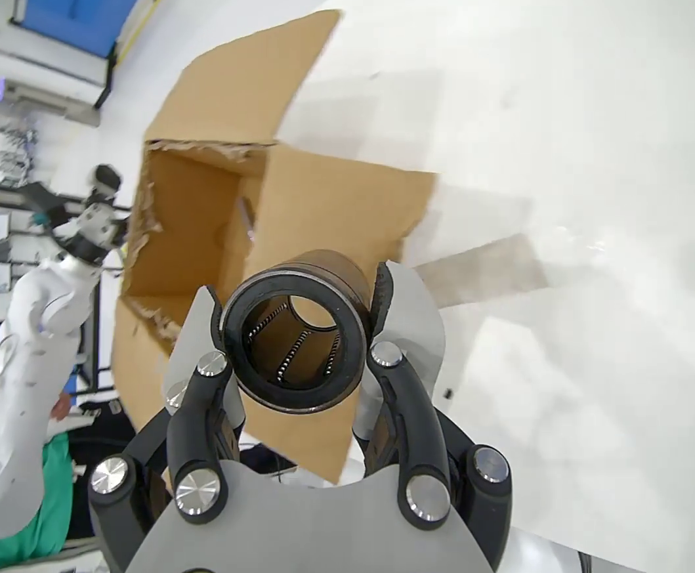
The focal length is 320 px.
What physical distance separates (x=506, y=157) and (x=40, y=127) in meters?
5.538

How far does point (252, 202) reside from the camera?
50.6 centimetres

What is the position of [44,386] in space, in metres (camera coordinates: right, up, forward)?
(-0.486, -0.161, 0.455)

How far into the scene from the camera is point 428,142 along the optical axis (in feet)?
1.075

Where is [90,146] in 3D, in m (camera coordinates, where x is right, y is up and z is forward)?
(-3.348, 1.807, 3.731)

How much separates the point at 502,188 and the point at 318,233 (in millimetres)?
179

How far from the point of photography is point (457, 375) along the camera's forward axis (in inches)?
11.82

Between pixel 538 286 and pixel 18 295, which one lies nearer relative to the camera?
pixel 538 286

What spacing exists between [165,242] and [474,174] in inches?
16.73

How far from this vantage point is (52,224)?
406 mm

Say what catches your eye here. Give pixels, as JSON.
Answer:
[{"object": "black tube", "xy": [321, 270]}]

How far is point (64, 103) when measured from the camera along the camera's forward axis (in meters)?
3.418

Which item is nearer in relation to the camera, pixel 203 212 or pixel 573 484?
pixel 573 484

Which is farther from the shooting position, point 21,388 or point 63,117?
point 63,117

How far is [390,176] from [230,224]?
1.327 ft

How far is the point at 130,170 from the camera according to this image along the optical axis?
2888mm

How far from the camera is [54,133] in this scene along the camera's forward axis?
3647mm

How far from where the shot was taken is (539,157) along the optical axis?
26.5 centimetres
